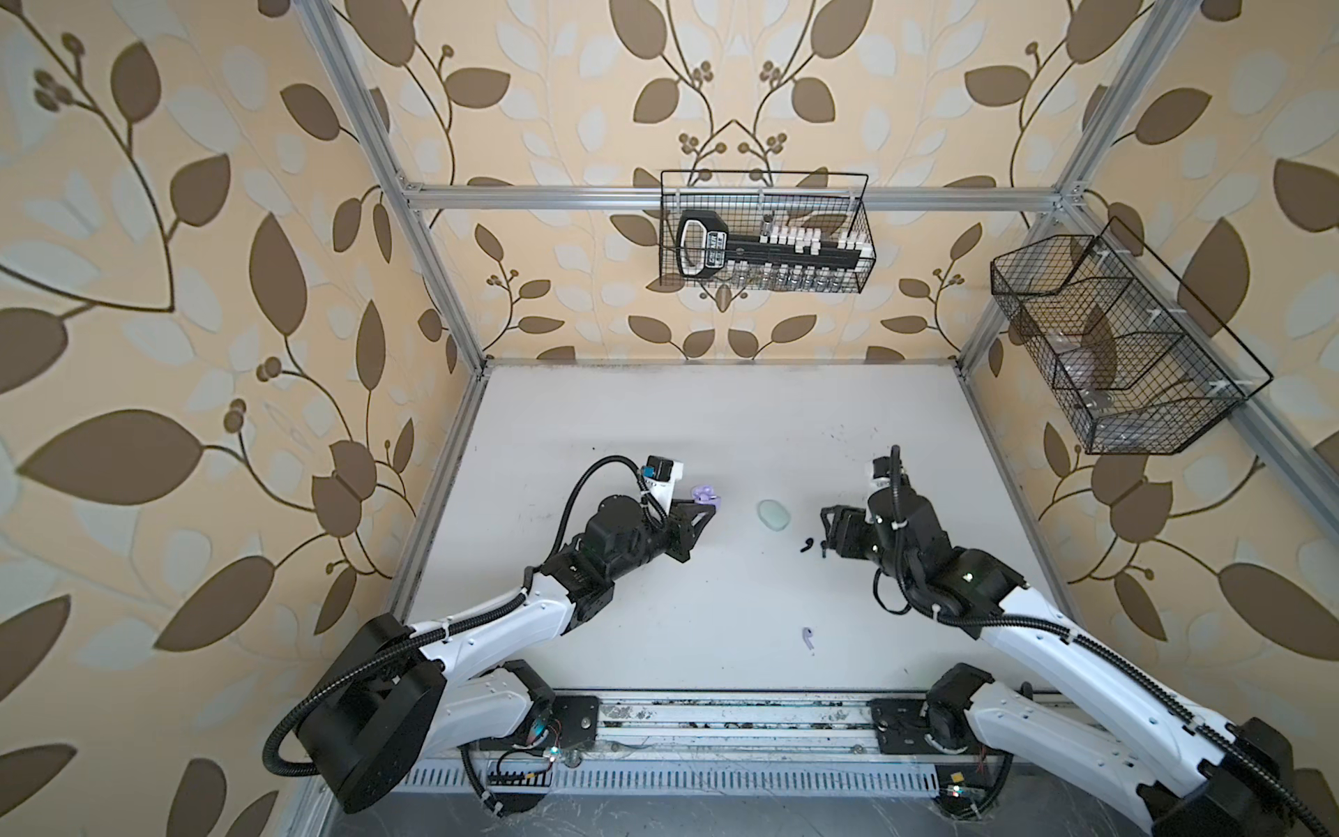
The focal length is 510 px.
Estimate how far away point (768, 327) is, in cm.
118.7
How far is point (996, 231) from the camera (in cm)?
99.9
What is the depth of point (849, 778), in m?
0.712
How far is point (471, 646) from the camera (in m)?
0.478
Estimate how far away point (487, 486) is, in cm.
102.1
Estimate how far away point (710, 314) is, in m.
1.157
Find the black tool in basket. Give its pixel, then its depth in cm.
(706, 245), 84.7 cm
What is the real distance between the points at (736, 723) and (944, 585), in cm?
40.3
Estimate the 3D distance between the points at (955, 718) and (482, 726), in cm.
57.2
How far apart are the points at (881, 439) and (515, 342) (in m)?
0.865
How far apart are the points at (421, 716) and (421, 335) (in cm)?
81.6
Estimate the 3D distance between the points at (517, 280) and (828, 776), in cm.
103.7
